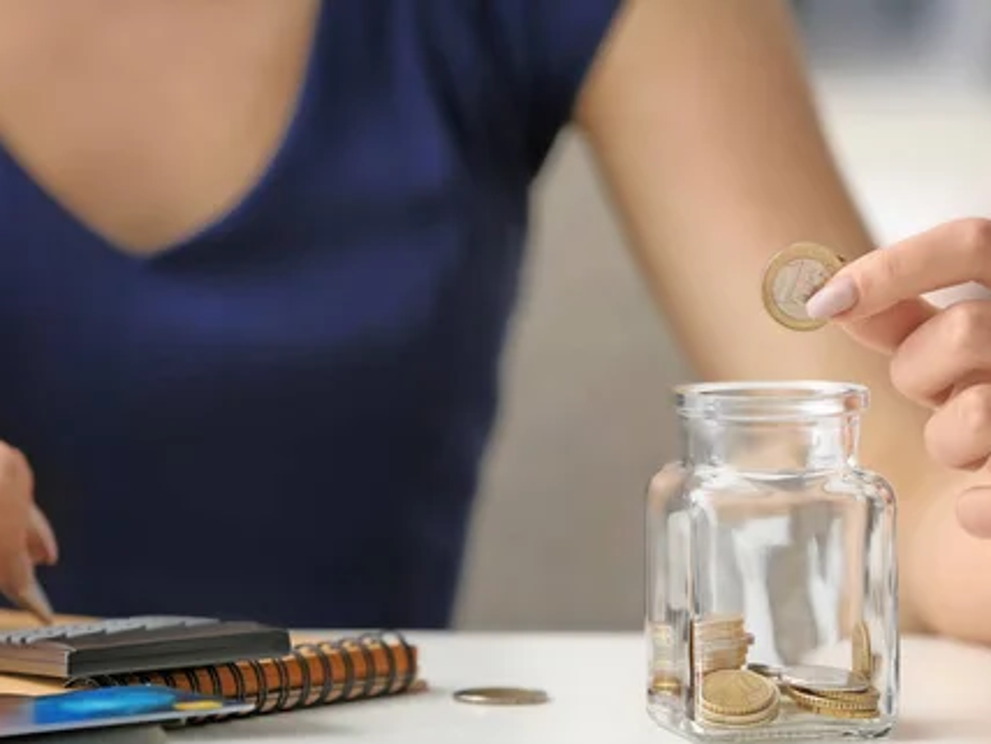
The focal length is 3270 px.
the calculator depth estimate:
0.812 meters
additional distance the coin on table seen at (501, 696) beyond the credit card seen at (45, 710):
0.136 meters
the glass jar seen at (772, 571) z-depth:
0.820 meters
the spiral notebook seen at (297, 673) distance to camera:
0.832 meters
